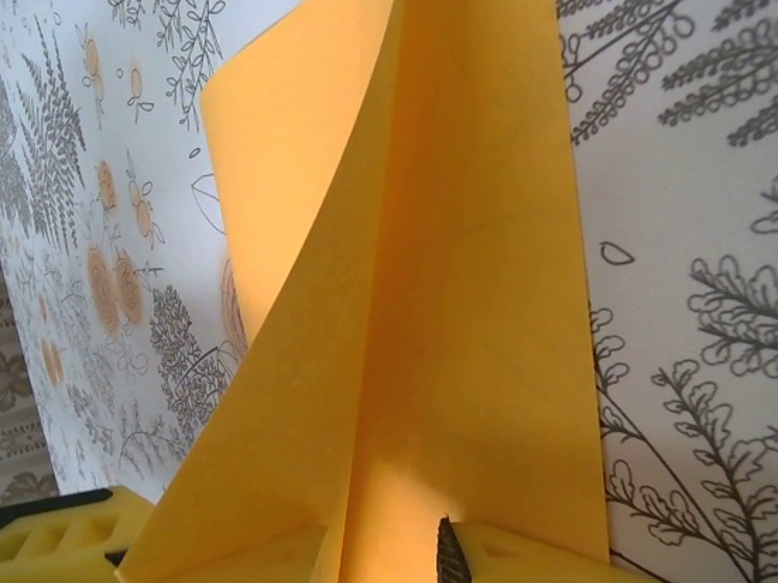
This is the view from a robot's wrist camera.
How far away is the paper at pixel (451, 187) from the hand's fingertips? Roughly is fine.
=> ~6cm
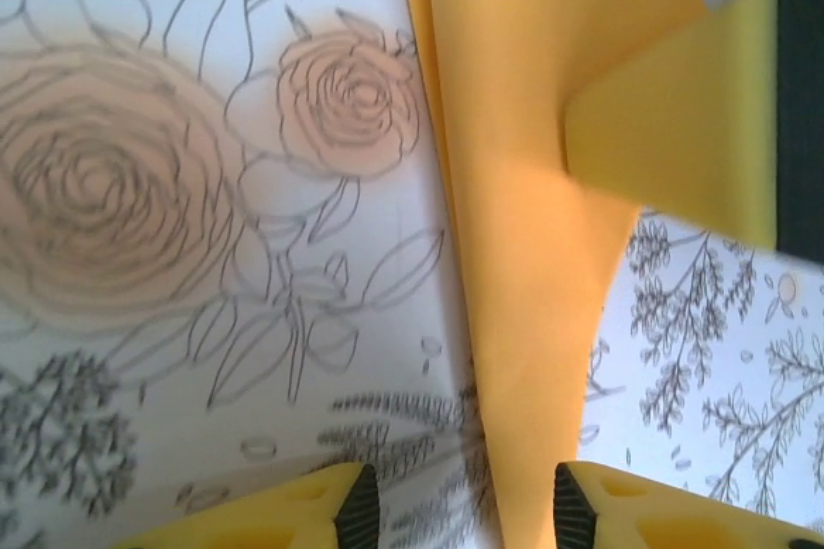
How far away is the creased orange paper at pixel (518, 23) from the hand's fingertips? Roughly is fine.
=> ~8cm
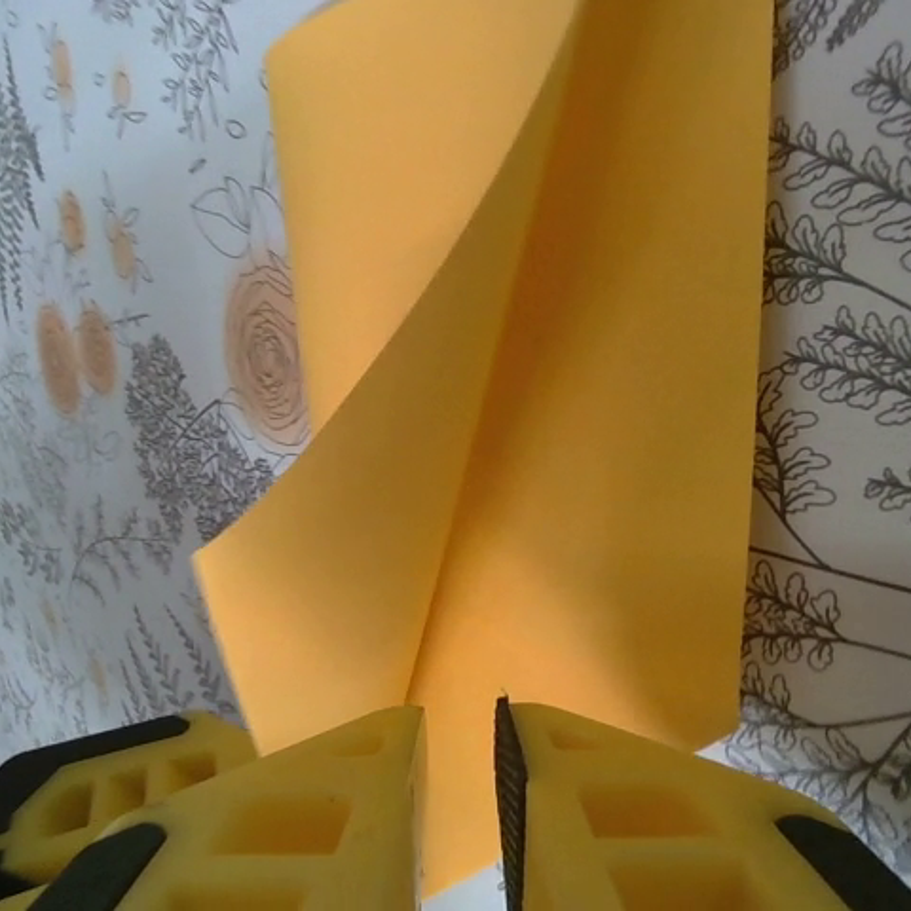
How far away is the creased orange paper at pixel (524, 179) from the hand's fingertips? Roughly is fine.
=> ~7cm
